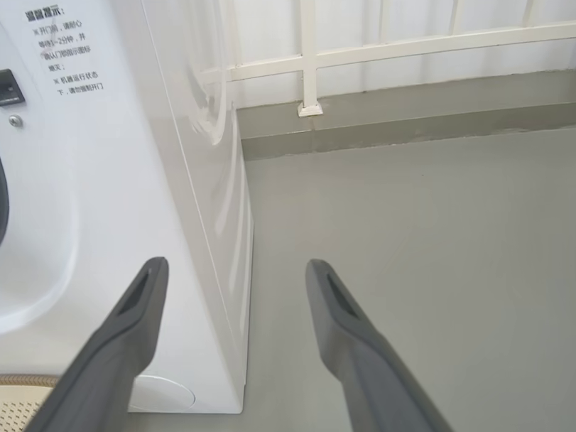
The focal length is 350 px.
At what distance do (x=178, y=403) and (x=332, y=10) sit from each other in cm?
91.9

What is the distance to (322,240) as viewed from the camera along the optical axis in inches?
28.18

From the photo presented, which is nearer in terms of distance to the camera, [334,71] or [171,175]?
[171,175]

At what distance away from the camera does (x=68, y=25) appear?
0.525 feet

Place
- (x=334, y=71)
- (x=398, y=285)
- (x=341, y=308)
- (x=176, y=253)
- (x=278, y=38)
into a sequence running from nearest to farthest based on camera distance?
(x=341, y=308) < (x=176, y=253) < (x=398, y=285) < (x=278, y=38) < (x=334, y=71)

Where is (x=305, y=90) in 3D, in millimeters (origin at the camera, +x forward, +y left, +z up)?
(946, -45, 337)

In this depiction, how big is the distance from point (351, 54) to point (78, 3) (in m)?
0.857

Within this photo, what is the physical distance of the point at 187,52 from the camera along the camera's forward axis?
293 mm

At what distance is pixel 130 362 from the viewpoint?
7.1 cm

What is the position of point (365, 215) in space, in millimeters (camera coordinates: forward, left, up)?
(768, -160, 0)

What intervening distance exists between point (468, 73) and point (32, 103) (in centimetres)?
117.5

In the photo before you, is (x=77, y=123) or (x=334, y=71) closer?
(x=77, y=123)

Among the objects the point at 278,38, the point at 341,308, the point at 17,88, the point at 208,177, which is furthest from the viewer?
the point at 278,38

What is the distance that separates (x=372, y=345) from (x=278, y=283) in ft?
1.846

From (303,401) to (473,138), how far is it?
2.770ft

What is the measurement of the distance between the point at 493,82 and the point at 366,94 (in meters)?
0.351

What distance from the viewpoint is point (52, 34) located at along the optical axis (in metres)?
0.161

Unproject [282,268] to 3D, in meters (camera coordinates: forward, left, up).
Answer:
(0.653, 0.011, -0.099)

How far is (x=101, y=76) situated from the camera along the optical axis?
0.177m

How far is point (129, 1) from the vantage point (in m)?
0.177

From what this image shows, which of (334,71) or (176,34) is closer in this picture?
(176,34)

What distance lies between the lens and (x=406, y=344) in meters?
0.520

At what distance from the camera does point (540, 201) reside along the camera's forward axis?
2.493ft
